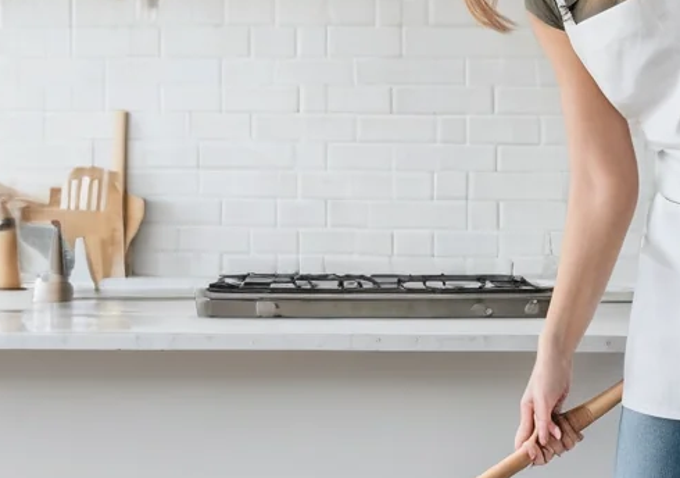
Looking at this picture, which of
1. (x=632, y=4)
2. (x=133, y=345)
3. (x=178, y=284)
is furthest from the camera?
(x=178, y=284)

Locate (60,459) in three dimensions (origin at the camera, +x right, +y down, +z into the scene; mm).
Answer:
(-490, 385, 2226)

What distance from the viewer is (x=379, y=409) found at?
2.21m

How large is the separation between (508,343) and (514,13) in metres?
1.72

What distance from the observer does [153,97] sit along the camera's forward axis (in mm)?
3523

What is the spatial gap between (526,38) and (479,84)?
18 cm

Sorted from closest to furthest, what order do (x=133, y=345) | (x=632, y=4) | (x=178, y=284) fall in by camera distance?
1. (x=632, y=4)
2. (x=133, y=345)
3. (x=178, y=284)

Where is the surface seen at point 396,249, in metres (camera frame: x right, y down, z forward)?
(0.16, 0.03, 3.54)

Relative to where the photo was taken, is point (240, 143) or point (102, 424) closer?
point (102, 424)

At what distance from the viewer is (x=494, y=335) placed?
79.7 inches

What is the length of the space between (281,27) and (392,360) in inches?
60.8

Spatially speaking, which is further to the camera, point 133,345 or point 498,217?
point 498,217

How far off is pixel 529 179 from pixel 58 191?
1312 mm

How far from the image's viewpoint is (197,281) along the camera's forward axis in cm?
336

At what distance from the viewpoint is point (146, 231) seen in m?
3.54

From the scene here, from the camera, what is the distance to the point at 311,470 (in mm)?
2217

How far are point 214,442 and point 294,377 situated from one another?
0.18 meters

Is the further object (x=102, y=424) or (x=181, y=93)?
(x=181, y=93)

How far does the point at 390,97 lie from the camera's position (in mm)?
3519

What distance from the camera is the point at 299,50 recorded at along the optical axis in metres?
3.51

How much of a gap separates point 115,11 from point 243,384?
1.64 m

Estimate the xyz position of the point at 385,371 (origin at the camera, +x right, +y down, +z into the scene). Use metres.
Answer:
(0.08, 0.23, 2.21)

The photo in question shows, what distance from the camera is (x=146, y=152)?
3.53 metres
